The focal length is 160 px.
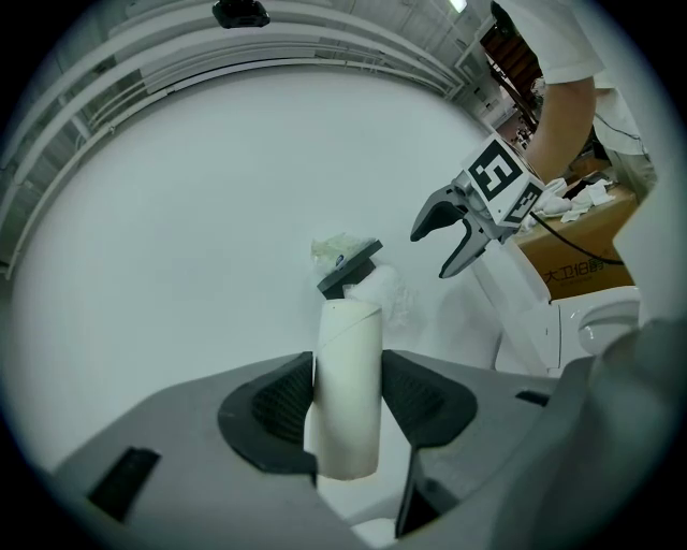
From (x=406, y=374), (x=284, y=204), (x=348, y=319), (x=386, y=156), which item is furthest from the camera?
(x=386, y=156)

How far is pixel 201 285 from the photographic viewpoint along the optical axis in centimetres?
32.0

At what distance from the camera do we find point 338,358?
0.081 m

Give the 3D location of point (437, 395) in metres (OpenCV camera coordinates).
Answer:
(0.035, 0.047, 0.047)

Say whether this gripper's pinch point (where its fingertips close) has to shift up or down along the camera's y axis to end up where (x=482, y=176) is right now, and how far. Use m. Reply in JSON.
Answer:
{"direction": "up", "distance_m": 0.159}

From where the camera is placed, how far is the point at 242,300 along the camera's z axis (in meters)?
0.344

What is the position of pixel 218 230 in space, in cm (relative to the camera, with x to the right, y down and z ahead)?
(-33.5, -11.0, 35.8)

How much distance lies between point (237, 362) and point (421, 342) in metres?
0.506

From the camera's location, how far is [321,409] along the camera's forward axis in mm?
82

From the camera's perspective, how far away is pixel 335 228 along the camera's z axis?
45.1 cm

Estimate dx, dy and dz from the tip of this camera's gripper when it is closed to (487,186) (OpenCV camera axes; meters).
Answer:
(0.146, -0.146, 0.019)

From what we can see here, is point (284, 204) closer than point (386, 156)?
Yes

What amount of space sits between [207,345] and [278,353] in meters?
0.176

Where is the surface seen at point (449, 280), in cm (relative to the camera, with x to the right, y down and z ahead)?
(38.3, 3.2, 53.9)

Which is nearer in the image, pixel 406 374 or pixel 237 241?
pixel 406 374

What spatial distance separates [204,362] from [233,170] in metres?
0.551

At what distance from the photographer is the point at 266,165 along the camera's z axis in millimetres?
435

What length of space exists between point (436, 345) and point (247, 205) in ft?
2.347

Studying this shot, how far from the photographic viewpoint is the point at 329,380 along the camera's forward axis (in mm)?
83

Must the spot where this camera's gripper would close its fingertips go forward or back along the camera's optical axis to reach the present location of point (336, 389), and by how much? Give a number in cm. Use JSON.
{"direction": "back", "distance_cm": 2.9}

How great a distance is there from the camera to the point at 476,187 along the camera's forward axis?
5.55 inches

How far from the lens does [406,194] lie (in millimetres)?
569

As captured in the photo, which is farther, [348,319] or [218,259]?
[218,259]

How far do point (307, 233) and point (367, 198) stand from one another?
241 millimetres

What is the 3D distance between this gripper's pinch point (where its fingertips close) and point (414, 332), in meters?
0.418

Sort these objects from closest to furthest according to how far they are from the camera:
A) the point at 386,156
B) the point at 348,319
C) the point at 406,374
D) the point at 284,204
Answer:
the point at 406,374
the point at 348,319
the point at 284,204
the point at 386,156

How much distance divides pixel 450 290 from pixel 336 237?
0.451 meters
